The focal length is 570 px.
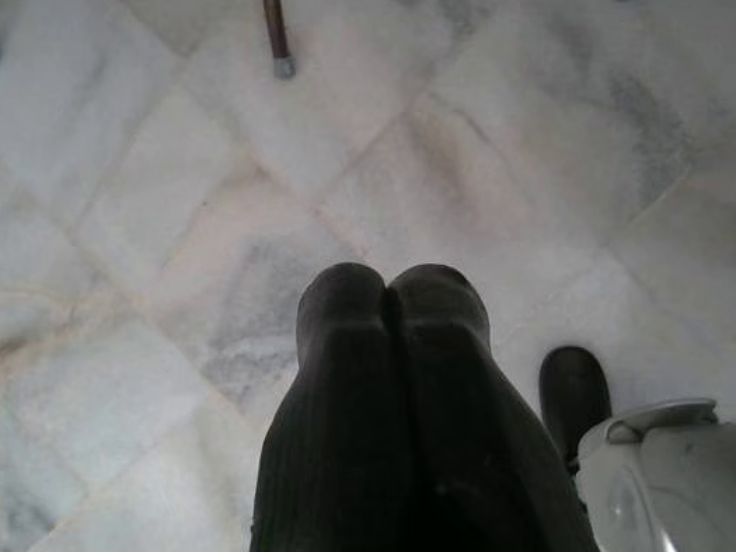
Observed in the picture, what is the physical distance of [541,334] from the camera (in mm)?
638

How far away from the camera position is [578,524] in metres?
0.065

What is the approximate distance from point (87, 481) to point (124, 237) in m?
0.316

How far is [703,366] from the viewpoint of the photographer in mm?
612

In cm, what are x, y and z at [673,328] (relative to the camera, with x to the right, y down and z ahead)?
(32.0, 5.5, 61.8)

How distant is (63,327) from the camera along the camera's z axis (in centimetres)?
74.2

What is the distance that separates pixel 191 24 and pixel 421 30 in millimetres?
297

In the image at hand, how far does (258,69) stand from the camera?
70.6 centimetres

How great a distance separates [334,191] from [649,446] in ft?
1.524

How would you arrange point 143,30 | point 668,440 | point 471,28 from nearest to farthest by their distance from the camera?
point 668,440 < point 471,28 < point 143,30

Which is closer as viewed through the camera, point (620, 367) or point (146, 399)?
point (620, 367)

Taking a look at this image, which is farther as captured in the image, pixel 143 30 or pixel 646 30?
pixel 143 30

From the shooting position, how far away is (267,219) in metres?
0.692

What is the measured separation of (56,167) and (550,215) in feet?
2.089

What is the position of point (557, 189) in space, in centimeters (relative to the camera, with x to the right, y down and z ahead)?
(20.7, -9.5, 64.2)

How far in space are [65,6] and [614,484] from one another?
0.873 meters

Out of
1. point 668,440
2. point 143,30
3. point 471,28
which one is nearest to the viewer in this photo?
point 668,440

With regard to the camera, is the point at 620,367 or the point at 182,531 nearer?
the point at 620,367

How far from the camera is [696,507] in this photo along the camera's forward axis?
23.7cm

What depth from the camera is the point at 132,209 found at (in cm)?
72.9

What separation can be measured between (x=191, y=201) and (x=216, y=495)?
0.361 m

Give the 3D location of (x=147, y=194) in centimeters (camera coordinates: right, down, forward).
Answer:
(-28.2, -10.5, 72.6)

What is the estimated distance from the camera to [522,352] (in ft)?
2.101
